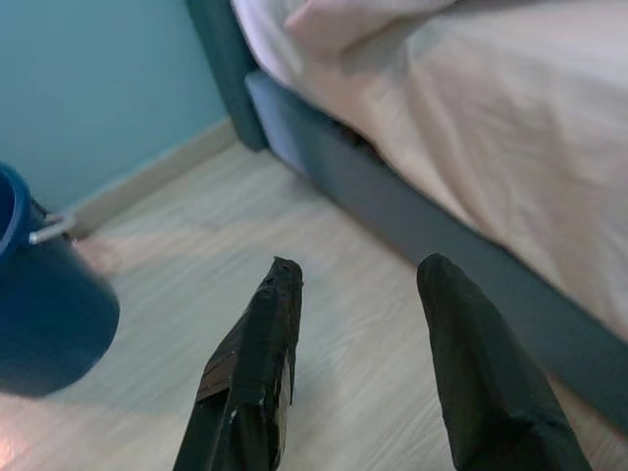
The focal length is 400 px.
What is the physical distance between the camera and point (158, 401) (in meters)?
0.637

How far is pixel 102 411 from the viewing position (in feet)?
2.101

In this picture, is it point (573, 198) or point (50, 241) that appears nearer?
point (573, 198)

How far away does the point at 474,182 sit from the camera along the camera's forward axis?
0.414 metres

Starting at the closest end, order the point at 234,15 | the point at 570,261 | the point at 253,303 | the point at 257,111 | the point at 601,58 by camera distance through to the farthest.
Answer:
1. the point at 253,303
2. the point at 601,58
3. the point at 570,261
4. the point at 234,15
5. the point at 257,111

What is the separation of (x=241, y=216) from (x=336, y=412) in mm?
439

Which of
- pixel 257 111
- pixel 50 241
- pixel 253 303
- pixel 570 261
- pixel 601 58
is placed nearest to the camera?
pixel 253 303

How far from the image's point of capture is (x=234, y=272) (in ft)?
2.544

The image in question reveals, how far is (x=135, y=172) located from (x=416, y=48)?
689 millimetres

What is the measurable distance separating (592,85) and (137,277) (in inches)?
30.69

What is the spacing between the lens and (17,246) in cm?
48.4

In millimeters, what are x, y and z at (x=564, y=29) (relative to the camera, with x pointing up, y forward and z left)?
(156, 307, -188)

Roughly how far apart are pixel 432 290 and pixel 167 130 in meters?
0.876

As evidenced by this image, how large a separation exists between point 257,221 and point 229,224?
0.201 ft

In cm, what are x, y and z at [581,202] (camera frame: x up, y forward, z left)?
(2.6, 33.5, -22.0)

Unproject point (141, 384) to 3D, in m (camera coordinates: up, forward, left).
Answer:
(-0.249, 0.660, 0.294)

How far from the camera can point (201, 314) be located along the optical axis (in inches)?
28.66

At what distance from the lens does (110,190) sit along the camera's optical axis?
33.67 inches

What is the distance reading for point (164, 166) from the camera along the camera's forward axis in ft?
2.941

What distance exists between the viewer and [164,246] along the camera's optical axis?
0.830 meters

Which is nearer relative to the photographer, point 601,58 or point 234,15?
point 601,58

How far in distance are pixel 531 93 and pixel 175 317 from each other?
25.76 inches
